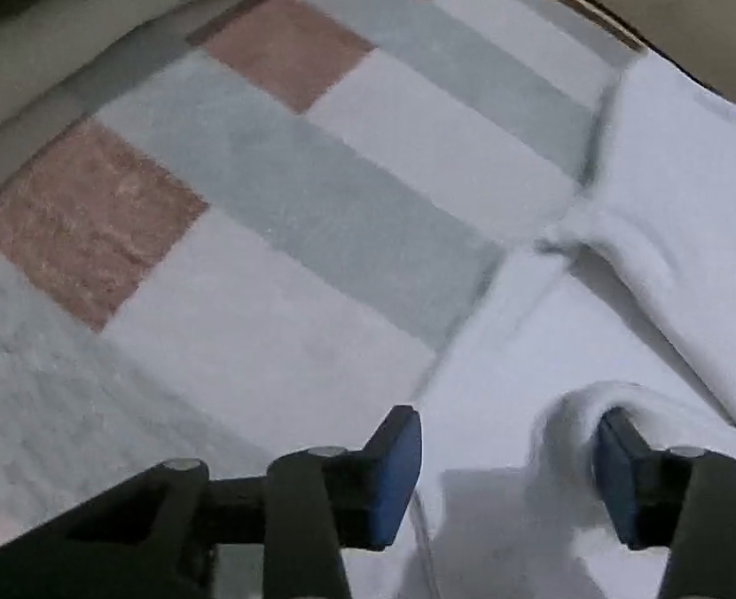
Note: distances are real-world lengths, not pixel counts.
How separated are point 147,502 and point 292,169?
18.6 cm

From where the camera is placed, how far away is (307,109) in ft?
0.915

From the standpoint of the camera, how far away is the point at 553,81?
1.161 ft

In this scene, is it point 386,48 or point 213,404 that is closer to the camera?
point 213,404

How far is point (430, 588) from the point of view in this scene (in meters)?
0.193

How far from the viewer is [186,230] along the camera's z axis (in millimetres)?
231

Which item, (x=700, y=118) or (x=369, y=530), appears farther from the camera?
(x=700, y=118)

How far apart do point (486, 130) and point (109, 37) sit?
0.180 m

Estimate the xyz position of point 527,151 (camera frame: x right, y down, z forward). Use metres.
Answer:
(0.077, -0.073, 0.315)

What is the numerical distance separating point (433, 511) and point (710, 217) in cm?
21.8

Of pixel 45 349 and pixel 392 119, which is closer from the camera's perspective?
pixel 45 349

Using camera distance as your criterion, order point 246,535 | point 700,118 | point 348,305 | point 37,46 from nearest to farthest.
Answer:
point 246,535 → point 37,46 → point 348,305 → point 700,118

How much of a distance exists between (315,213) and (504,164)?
0.102 m

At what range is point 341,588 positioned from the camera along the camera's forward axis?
7.0cm

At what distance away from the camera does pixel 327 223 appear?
0.253m

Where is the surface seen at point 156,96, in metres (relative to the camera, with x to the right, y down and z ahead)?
(-0.089, -0.080, 0.254)

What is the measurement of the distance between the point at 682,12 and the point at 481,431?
350mm

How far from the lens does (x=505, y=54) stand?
0.351 meters

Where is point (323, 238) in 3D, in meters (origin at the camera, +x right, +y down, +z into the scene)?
(-0.017, -0.023, 0.249)

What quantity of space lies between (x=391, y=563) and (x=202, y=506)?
0.118 meters

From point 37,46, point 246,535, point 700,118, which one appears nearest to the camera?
point 246,535

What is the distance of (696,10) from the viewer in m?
0.394

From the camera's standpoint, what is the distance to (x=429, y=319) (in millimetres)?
247
